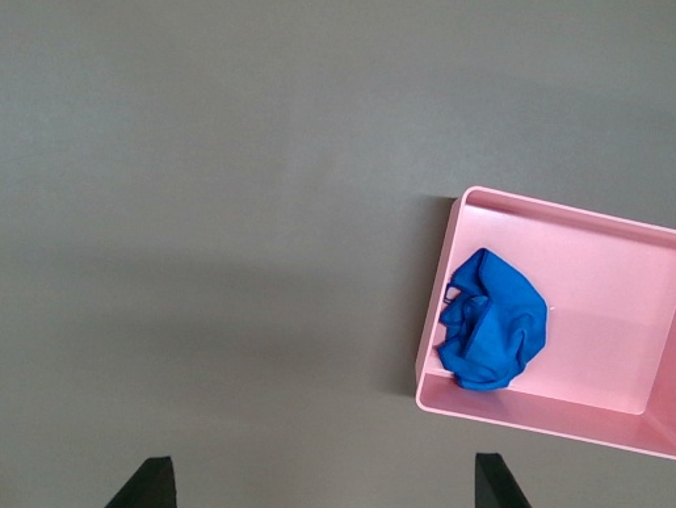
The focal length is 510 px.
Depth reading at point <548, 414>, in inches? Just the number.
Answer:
22.9
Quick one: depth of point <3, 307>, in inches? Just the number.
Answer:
25.7
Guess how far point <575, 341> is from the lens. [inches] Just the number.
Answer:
24.4
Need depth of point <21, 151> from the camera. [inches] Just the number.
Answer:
24.9
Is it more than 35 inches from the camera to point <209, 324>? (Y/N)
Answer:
N
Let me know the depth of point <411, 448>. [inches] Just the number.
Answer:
25.4
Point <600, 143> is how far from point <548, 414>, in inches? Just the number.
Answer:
12.9
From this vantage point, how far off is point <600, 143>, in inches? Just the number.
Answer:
23.6
